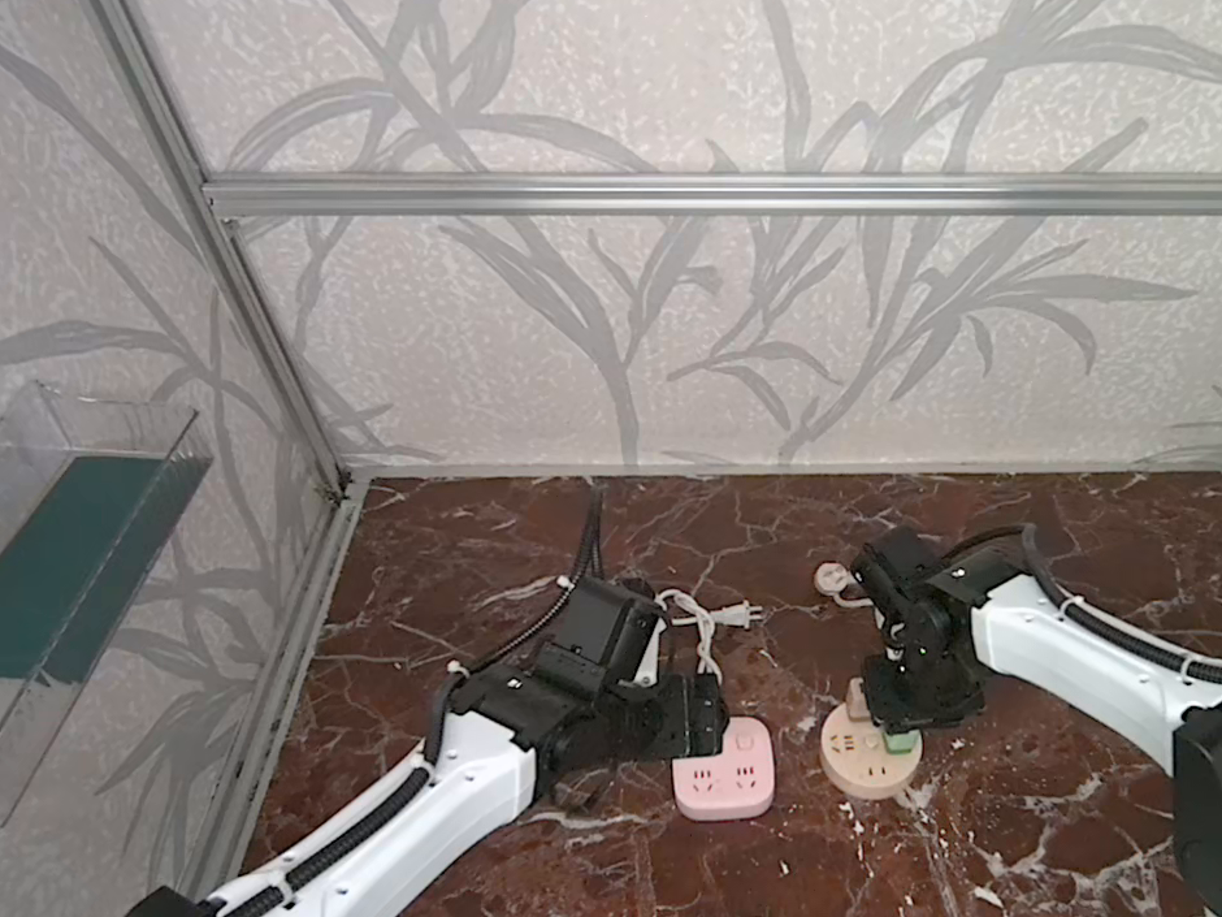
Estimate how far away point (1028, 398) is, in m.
1.21
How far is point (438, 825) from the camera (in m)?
0.52
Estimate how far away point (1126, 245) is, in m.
1.04
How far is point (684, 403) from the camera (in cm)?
121.4
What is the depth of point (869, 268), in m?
1.06
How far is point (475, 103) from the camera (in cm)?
91.6
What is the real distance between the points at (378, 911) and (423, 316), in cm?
78.8
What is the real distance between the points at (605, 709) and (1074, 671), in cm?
32.0
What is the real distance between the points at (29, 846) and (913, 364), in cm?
99.1
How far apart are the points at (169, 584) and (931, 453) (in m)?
0.89
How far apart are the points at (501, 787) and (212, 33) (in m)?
0.76
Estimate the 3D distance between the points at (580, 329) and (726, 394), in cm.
19.4
